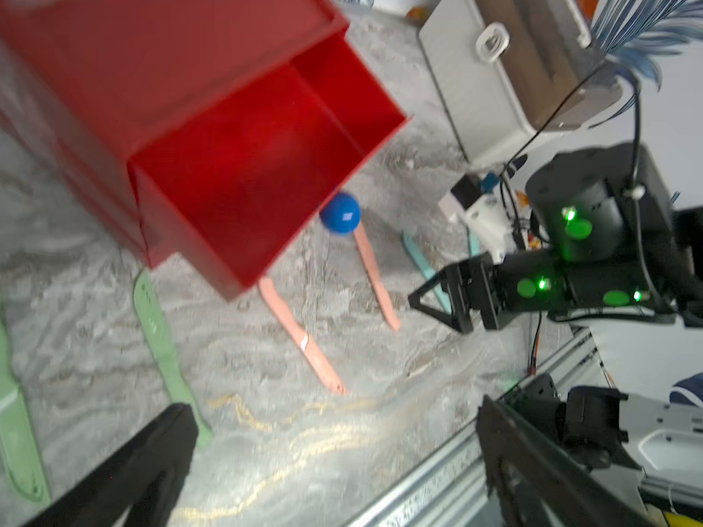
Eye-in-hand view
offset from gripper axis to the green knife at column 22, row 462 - Left by 9.9 inches, down by 6.5 inches
